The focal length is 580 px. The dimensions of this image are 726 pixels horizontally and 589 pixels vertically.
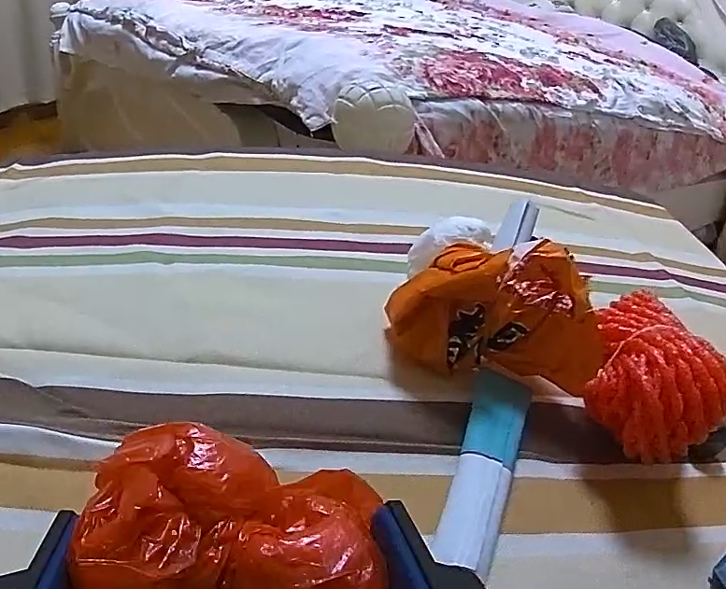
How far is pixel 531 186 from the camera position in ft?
1.403

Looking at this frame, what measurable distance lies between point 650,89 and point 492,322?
4.247 feet

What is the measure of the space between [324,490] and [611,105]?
1068mm

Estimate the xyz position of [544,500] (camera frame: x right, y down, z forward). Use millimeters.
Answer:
(66, 68, 183)

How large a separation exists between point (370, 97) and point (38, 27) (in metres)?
2.426

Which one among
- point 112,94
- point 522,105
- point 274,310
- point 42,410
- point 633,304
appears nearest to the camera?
point 42,410

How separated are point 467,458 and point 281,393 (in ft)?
0.237

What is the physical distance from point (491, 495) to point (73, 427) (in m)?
0.142

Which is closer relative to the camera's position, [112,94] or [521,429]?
[521,429]

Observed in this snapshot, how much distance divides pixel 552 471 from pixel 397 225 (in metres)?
0.181

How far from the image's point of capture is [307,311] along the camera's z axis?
0.253 m

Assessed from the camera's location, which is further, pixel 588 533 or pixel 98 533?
pixel 588 533

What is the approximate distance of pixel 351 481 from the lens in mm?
116

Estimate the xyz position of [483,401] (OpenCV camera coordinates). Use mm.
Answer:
(46, 38, 208)

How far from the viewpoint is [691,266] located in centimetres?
36.5

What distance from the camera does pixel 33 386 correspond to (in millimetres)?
189

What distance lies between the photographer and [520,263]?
8.25 inches

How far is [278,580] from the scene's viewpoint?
0.090 m

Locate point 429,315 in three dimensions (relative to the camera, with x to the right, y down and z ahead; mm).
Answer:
(25, 7, 219)

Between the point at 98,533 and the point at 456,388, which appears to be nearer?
the point at 98,533

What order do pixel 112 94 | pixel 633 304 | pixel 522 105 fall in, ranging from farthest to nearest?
pixel 112 94
pixel 522 105
pixel 633 304

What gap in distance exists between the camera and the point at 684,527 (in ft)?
0.589

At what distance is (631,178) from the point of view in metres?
1.113
